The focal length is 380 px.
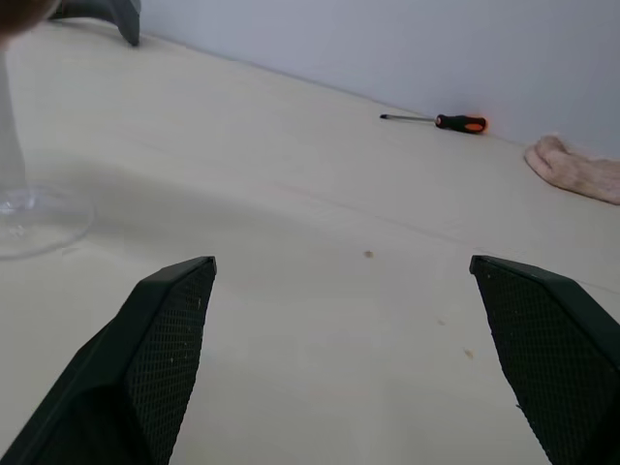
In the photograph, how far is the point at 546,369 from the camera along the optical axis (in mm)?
71

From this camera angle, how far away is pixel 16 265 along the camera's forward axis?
181 mm

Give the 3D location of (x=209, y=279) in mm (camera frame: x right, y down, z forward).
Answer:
(-24, 12, 98)

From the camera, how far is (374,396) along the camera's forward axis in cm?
16.3

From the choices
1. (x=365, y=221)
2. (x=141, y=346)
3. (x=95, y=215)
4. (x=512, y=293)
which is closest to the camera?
(x=141, y=346)

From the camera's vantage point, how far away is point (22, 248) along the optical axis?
19.1 centimetres

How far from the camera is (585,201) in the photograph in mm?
457

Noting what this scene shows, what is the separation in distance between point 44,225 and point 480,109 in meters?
0.592

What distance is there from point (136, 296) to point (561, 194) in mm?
525

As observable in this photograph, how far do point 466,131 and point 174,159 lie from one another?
1.550 ft

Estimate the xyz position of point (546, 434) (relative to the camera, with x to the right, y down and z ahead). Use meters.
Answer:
(0.046, 0.038, 0.071)

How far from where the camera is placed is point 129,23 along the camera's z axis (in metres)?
0.528

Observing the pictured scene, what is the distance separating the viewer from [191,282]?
0.085 metres

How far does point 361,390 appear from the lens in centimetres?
16.4

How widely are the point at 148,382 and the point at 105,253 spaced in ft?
0.522

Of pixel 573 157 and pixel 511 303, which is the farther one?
pixel 573 157

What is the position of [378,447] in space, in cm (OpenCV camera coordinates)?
(2.9, 8.1, 14.4)

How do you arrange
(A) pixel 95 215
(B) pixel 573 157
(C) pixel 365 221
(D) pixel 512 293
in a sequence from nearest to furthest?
(D) pixel 512 293 < (A) pixel 95 215 < (C) pixel 365 221 < (B) pixel 573 157

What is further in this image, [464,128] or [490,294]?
[464,128]

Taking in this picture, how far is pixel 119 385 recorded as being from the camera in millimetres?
56

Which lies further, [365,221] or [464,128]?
[464,128]

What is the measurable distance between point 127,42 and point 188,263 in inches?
23.92

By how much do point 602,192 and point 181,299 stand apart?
1.823ft
